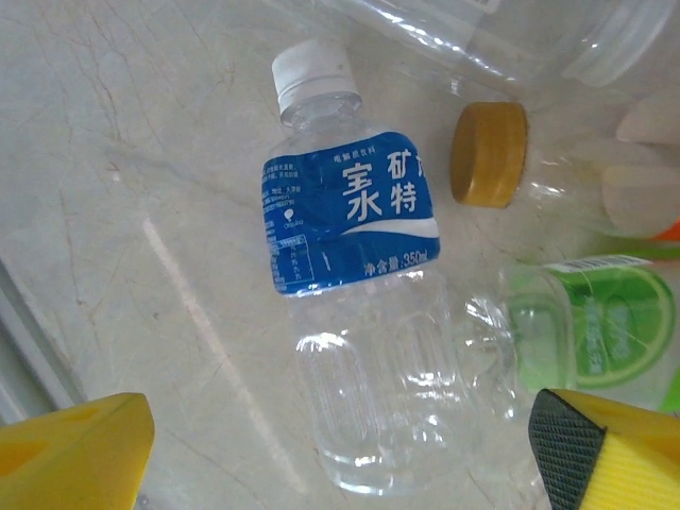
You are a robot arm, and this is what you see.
| far object point (x=289, y=451) vs point (x=635, y=470) | point (x=289, y=451) |
| point (x=606, y=130) depth from viewpoint | 187 mm |
| point (x=404, y=262) depth estimate | 137 mm |
| point (x=38, y=389) rearward offset from point (x=574, y=401) | 122 mm |
| lens-to-point (x=476, y=380) distance | 201 mm |
| estimated 3D distance, point (x=606, y=130) to point (x=574, y=401) | 156 mm |
| est. distance point (x=38, y=389) to point (x=404, y=262) | 192 mm |
